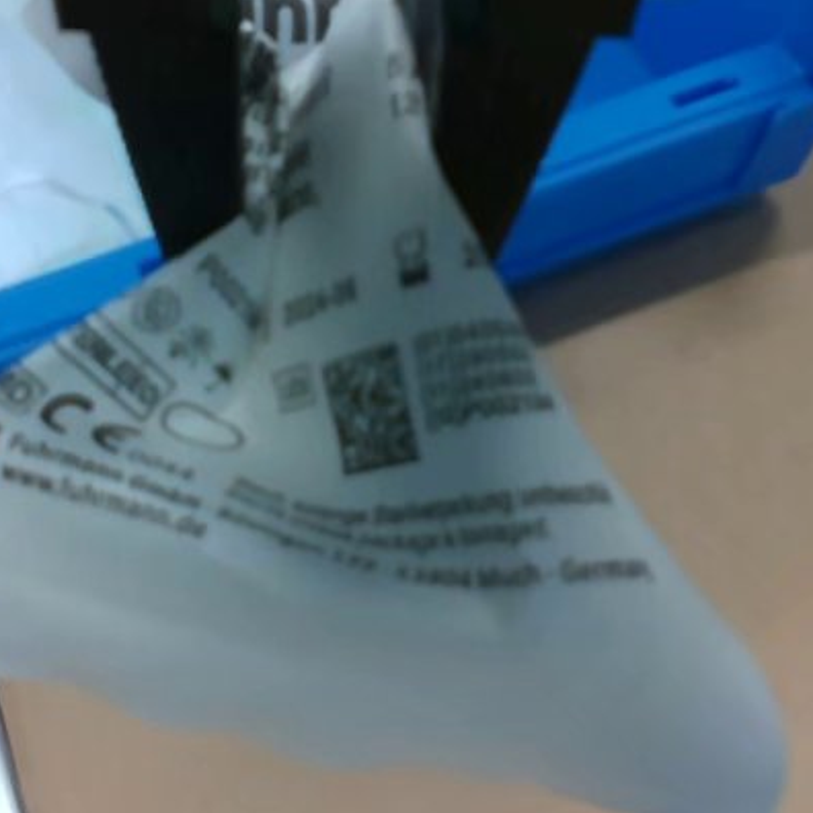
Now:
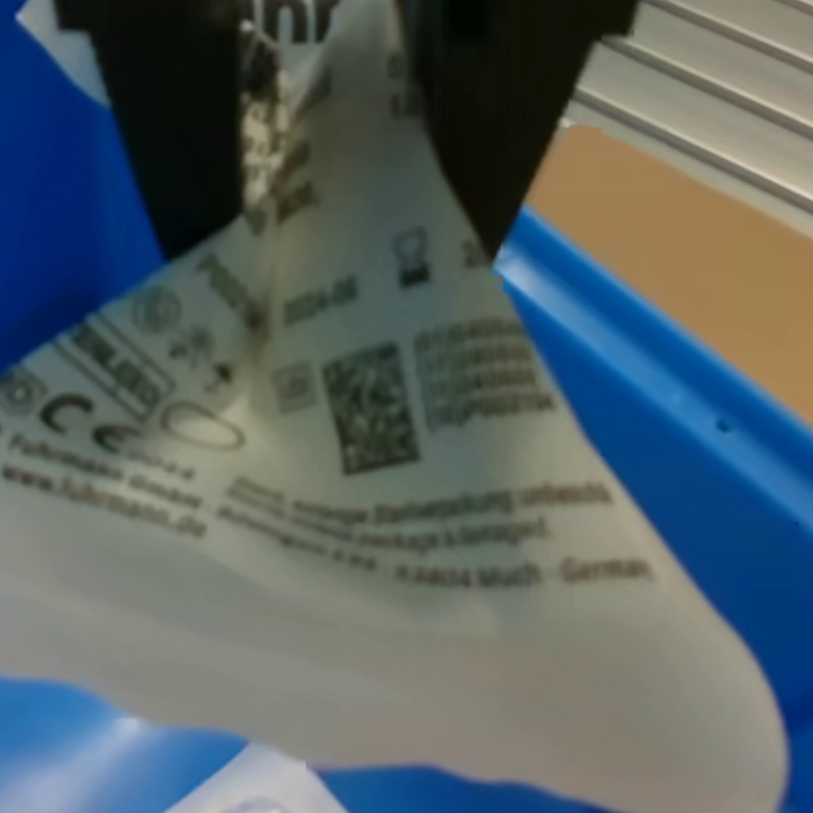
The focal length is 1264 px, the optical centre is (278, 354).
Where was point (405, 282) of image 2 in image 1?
moved
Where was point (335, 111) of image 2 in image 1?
moved
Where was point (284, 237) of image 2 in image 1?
moved
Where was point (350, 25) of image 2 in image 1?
moved
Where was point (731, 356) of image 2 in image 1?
out of view
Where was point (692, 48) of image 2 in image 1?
out of view
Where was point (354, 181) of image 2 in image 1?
moved
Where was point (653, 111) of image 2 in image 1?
out of view
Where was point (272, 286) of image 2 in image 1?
moved
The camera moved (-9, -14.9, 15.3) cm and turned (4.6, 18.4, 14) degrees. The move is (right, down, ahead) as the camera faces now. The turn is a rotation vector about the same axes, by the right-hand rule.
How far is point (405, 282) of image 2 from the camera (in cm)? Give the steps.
In image 1: it moved, so can't triangulate
Depth by eye ≈ 10.1 cm
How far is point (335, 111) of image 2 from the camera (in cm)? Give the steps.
In image 1: it moved, so can't triangulate
Depth by eye ≈ 11.1 cm
